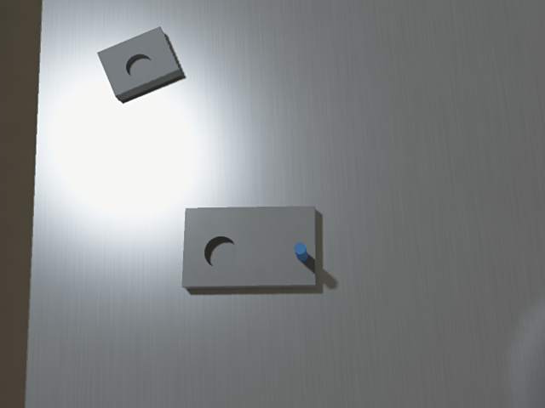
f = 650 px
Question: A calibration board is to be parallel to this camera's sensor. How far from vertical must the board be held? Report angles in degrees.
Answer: 75°

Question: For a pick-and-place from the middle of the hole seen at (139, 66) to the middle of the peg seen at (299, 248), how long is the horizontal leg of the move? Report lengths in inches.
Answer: 8.9 in

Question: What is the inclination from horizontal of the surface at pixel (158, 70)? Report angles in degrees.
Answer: 0°

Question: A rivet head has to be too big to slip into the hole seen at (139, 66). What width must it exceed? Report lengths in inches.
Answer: 0.9 in

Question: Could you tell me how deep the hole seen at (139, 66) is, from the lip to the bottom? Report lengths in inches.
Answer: 0.2 in

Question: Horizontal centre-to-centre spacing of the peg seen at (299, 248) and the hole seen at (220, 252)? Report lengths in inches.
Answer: 2.7 in

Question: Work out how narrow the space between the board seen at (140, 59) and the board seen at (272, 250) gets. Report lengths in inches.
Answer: 4.7 in

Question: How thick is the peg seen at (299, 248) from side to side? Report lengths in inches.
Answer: 0.4 in

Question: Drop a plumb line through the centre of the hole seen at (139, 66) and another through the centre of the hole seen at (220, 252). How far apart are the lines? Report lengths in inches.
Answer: 7.3 in

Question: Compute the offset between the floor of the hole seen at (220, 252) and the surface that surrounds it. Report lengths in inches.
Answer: 0.4 in

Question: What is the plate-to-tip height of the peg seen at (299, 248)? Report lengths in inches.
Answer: 1.4 in

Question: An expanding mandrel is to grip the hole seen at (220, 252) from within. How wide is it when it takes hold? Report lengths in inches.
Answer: 1.1 in

